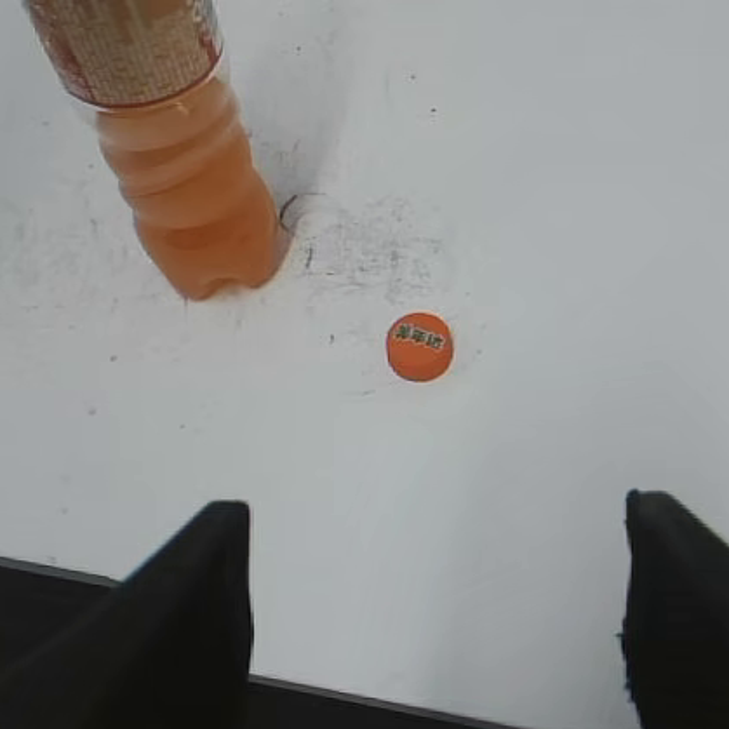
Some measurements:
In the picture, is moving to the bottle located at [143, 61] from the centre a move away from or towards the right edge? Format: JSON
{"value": "away from"}
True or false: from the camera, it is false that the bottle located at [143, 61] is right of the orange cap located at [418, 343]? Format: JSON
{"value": "true"}
